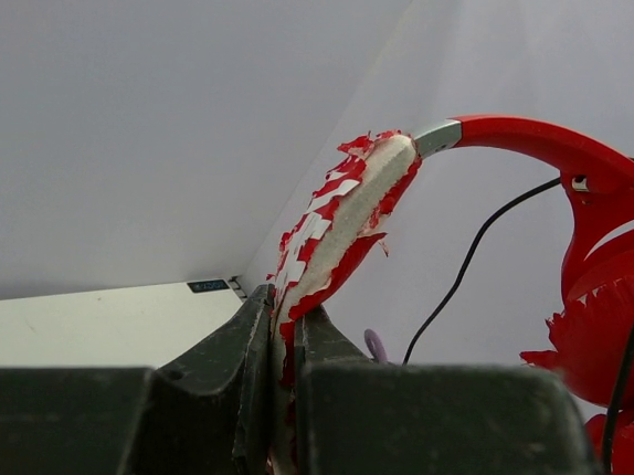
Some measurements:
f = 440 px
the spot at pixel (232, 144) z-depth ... 0.78m.
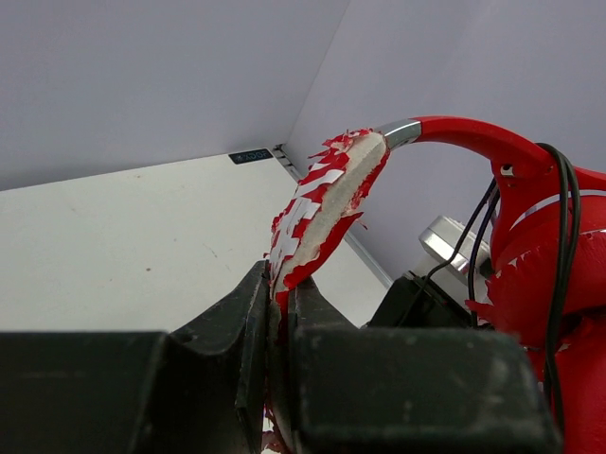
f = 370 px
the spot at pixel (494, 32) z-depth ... 0.55m.
